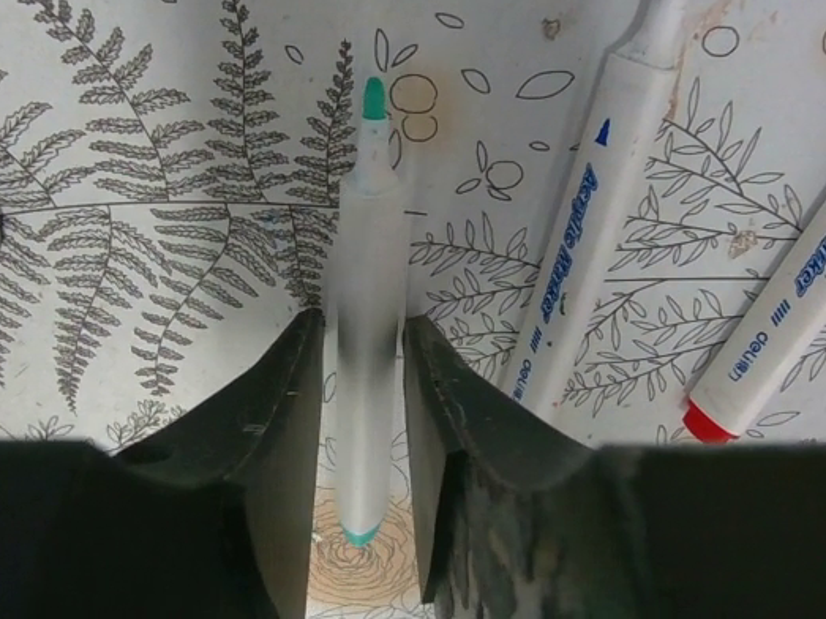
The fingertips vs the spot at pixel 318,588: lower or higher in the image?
In the image, the fingertips appear higher than the spot at pixel 318,588.
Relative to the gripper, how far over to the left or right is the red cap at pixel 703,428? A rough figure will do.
For the red cap at pixel 703,428: 3 in right.
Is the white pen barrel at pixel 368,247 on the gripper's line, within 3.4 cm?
Yes
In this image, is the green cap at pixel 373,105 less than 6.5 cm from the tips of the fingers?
Yes
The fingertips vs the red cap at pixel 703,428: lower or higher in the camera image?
The fingertips are higher in the camera image.
